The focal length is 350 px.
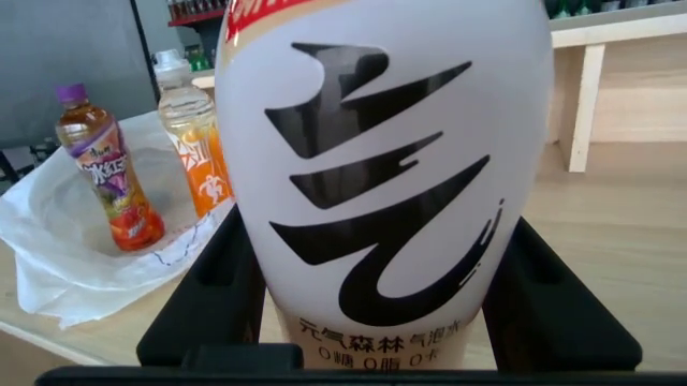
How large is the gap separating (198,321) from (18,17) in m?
0.951

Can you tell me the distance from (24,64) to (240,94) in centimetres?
97.1

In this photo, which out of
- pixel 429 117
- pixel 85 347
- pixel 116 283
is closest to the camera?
pixel 429 117

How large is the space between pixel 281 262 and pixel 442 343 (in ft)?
0.147

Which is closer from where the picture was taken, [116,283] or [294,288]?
[294,288]

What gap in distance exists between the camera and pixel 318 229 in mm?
68

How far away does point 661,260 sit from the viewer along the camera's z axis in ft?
1.007

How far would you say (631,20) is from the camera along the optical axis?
374 mm

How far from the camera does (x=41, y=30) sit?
27.52 inches

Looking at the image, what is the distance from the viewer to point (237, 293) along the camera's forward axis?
0.077 meters

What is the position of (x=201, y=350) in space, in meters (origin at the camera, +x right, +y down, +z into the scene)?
(-0.025, 0.027, 0.061)

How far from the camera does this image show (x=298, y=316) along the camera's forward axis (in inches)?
3.33

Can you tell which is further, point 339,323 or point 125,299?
point 125,299

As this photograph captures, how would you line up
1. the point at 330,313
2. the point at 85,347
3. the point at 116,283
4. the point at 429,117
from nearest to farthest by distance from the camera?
the point at 429,117 → the point at 330,313 → the point at 85,347 → the point at 116,283

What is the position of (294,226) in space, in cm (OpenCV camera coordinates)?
(-0.9, 0.7, 7.0)

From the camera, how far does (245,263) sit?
0.281ft

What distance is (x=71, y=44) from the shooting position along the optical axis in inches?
27.62

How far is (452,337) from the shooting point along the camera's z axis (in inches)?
3.44

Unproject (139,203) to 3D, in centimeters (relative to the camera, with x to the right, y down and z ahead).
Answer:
(-28.0, 1.3, 48.1)

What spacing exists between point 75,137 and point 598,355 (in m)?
0.521

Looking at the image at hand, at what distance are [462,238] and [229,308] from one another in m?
0.050
